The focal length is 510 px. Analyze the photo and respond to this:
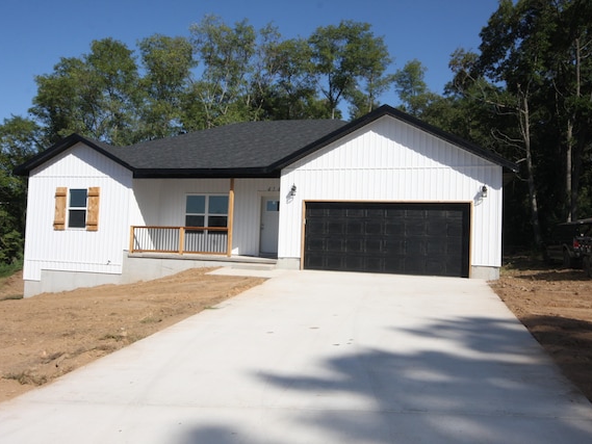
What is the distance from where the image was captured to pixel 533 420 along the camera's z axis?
4.33 meters

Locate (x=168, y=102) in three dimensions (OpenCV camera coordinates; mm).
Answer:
(-10043, -9387, 39630)

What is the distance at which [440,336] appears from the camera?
292 inches

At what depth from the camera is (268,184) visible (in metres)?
17.6

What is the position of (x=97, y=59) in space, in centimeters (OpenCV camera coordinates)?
(-1549, -1265, 3930)

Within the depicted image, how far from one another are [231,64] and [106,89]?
32.1 ft

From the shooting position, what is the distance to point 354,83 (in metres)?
43.8

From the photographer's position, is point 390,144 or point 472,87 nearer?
point 390,144

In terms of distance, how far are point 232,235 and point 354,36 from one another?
3135 cm

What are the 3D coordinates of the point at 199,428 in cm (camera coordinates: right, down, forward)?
(-81, 173, 423)

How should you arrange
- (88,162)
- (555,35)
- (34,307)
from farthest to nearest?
(555,35) > (88,162) > (34,307)

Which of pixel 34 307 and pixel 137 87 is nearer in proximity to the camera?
pixel 34 307

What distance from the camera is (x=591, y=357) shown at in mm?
6118

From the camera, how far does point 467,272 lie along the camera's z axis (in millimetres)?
14272

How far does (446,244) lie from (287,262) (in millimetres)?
4698

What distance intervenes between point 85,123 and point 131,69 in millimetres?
5583

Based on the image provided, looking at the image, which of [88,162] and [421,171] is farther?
[88,162]

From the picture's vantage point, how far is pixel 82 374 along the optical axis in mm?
5725

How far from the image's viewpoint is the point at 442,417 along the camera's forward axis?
14.5ft

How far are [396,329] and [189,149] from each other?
13.3 meters

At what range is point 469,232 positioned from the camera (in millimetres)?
14304

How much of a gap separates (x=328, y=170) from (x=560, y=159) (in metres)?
22.2

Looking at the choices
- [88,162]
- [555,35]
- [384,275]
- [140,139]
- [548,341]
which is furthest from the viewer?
[140,139]
